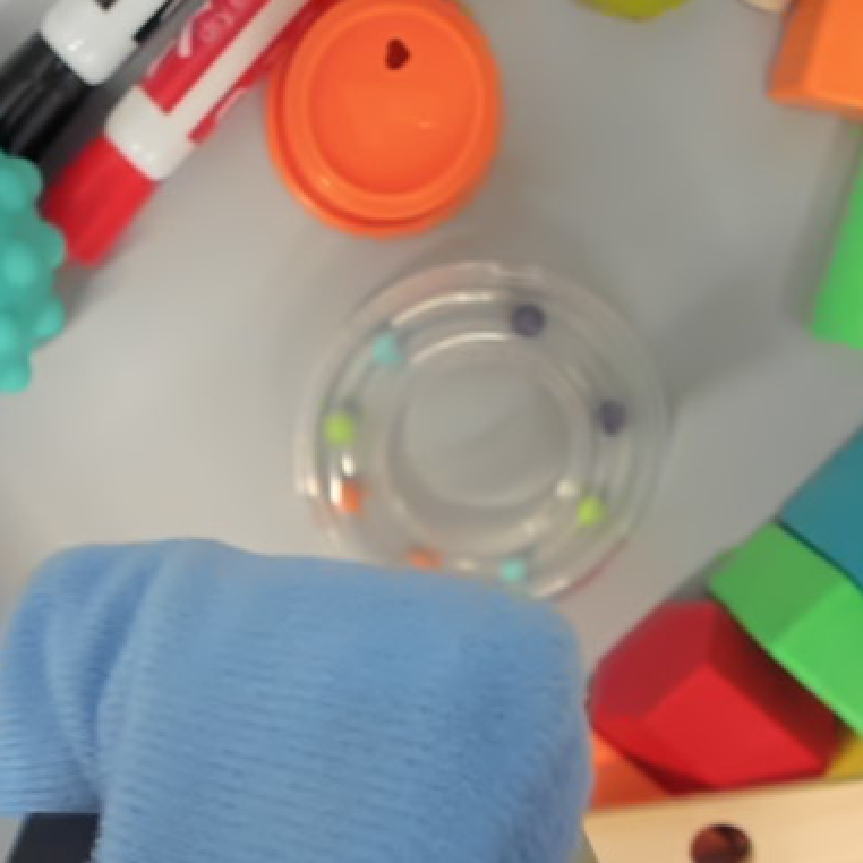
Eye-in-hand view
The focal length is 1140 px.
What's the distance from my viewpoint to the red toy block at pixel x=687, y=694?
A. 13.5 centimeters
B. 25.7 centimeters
B.

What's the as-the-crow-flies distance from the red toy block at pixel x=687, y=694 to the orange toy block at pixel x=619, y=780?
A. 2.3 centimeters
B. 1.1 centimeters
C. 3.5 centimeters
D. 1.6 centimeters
C.

